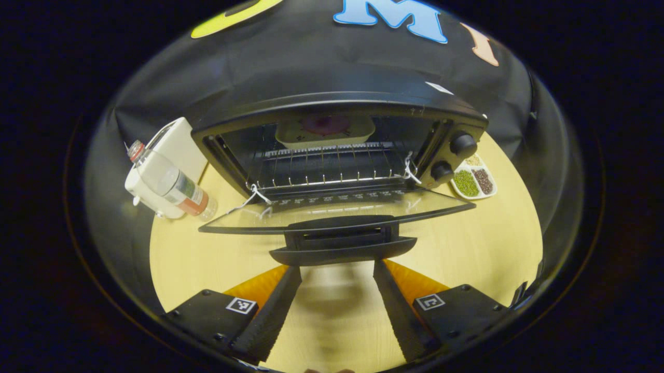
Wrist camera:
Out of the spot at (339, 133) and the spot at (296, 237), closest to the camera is the spot at (296, 237).
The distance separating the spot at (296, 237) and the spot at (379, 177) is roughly sixteen centimetres.
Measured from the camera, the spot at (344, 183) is twenty-three centimetres away.
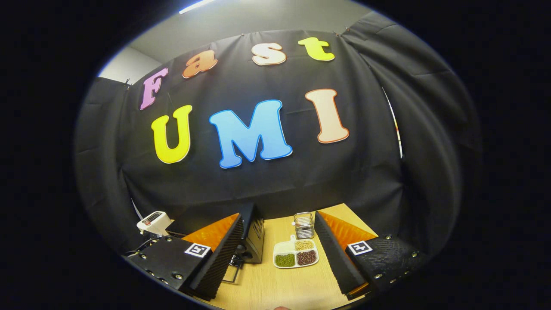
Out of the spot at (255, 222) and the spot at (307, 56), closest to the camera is the spot at (255, 222).
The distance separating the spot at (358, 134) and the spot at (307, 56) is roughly fifty-six centimetres.
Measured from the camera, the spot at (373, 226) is sixty centimetres away.
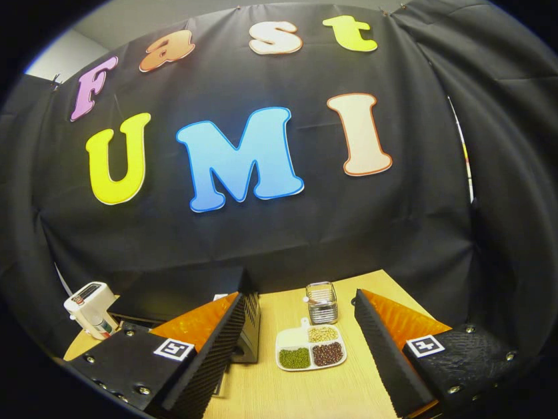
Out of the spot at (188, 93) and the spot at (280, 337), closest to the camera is the spot at (280, 337).
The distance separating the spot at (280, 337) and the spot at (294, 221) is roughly thirty-six centimetres.
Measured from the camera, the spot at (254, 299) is fifty-four centimetres away.
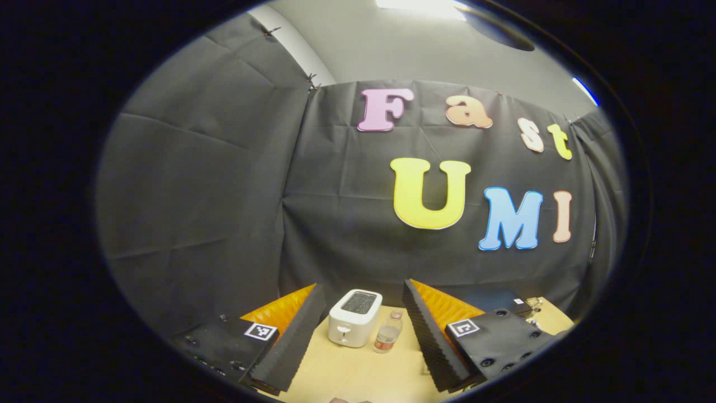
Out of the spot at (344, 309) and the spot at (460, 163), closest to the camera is the spot at (344, 309).
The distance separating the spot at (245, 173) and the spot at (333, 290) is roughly seventy-four centimetres.
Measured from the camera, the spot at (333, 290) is eighty-two centimetres away.
